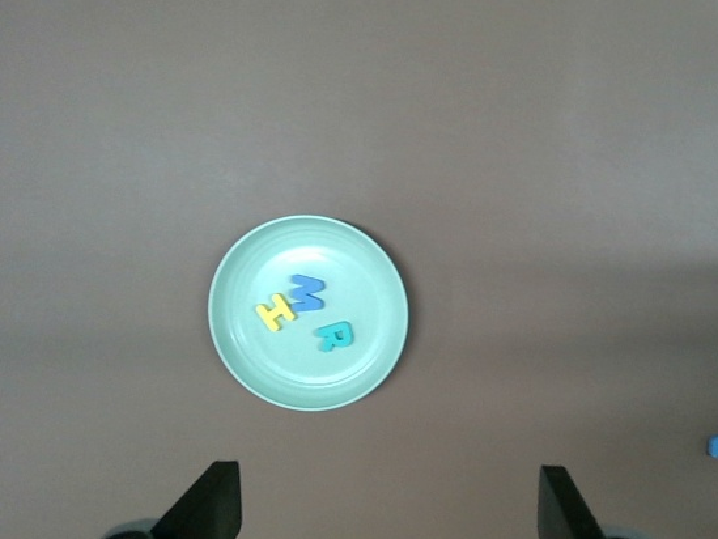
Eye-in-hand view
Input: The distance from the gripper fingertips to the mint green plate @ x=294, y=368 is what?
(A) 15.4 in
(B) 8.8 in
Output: A
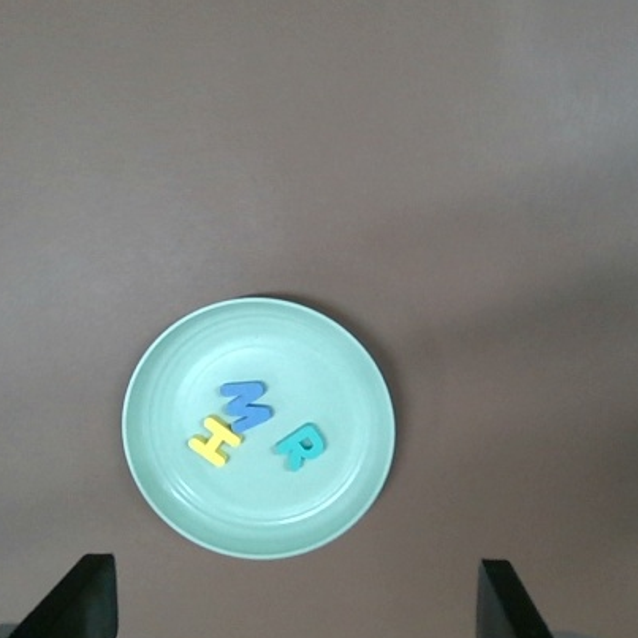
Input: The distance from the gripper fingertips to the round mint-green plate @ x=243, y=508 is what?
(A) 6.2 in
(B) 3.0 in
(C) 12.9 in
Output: C
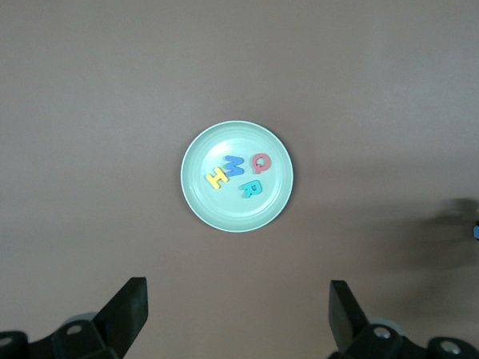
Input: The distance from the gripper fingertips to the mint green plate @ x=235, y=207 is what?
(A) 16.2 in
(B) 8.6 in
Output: A
